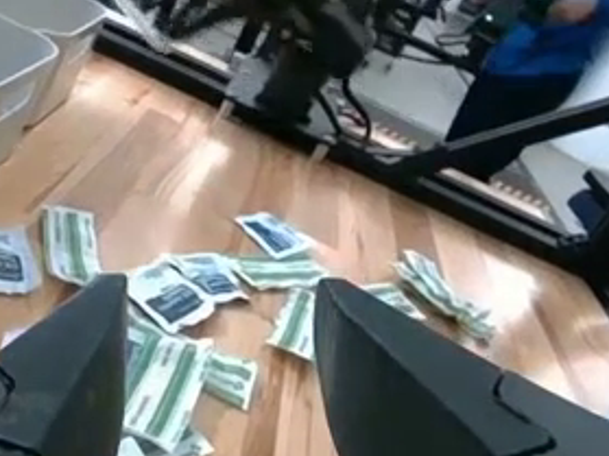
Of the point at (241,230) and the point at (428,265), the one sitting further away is the point at (428,265).
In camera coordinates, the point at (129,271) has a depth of 42.6 cm.
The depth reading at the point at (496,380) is 7.8 cm.
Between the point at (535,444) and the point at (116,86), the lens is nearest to the point at (535,444).
